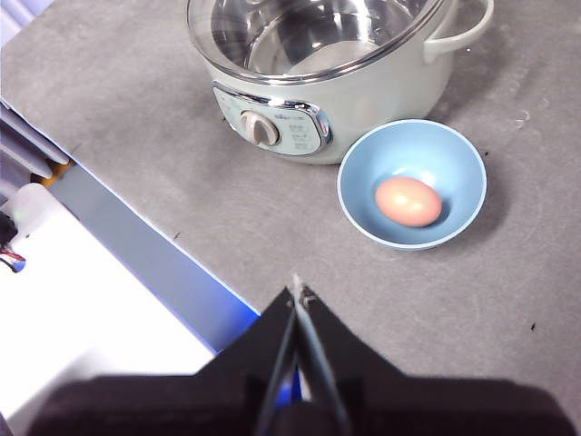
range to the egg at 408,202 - 35.5 centimeters
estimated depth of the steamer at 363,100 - 33.8 centimeters
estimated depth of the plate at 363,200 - 38.5 centimeters
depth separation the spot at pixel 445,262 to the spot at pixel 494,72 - 7.3 centimeters
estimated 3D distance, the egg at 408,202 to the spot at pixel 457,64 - 20.2 centimeters
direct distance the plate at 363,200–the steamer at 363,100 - 9.4 centimeters
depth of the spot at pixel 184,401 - 5.3 centimeters
